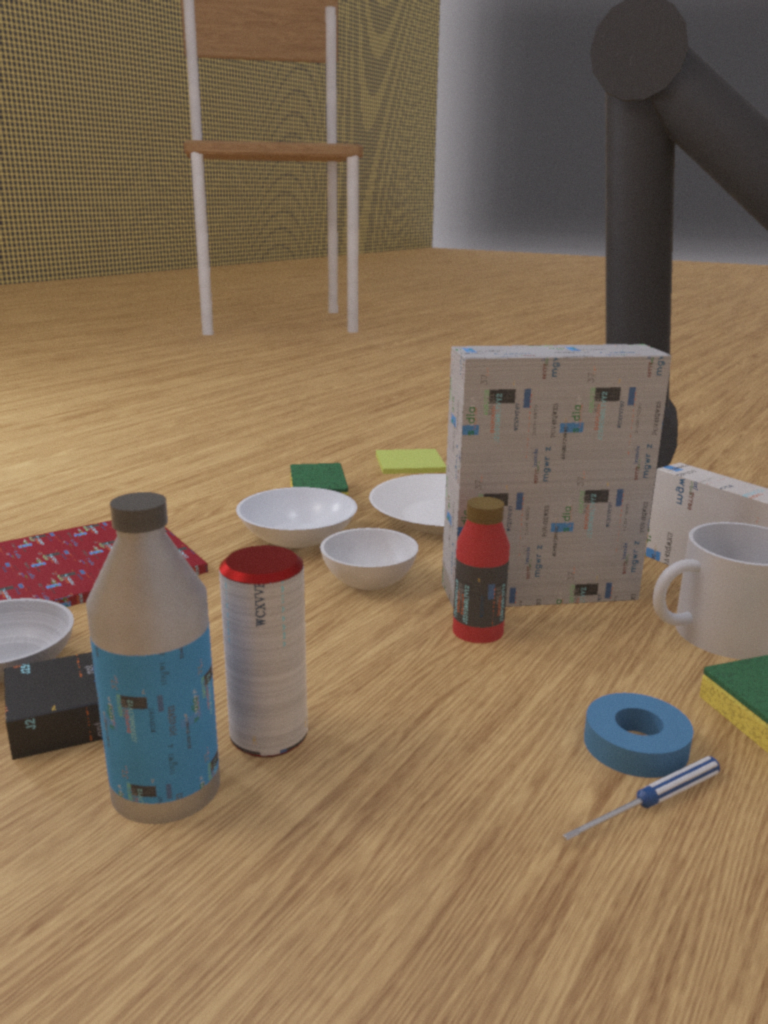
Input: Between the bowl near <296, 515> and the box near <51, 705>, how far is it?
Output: About 427 mm.
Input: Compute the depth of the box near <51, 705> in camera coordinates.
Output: About 556 mm.
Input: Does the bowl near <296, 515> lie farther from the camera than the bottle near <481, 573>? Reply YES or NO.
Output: YES.
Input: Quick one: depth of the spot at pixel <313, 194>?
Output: About 4576 mm.
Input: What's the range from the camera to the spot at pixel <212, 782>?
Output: About 514 mm.
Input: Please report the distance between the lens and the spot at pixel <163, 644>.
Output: About 458 mm.
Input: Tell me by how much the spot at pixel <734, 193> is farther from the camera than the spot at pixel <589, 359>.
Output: About 115 mm.
